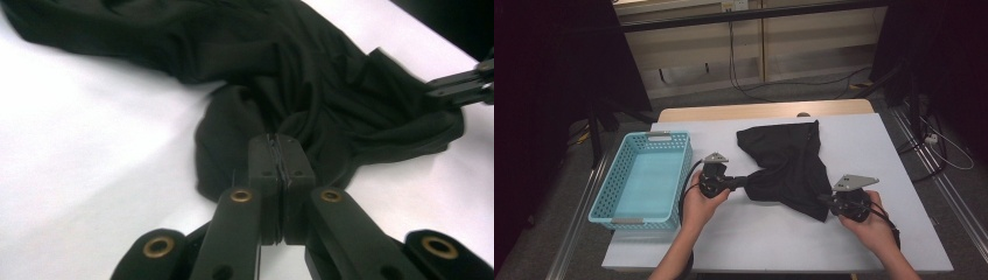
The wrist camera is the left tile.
I'd like the distance from the camera to the spot at pixel <47, 199>. Answer in cm. Number only. 12.5
I'd like the distance from the camera to the spot at pixel <374, 18>. Answer in cm. Number only. 36.3
I'd like the distance from the camera to the cloth at <291, 75>. Answer in cm. Number only. 17.9
I'd like the distance from the camera to the spot at pixel <412, 188>. Answer in cm. Number only. 20.8
I'd like the distance from the camera to the spot at pixel <53, 47>. Answer in cm. Number only. 17.2
I'd like the distance from the camera to the spot at pixel <433, 83>. Answer in cm. Number only. 22.1
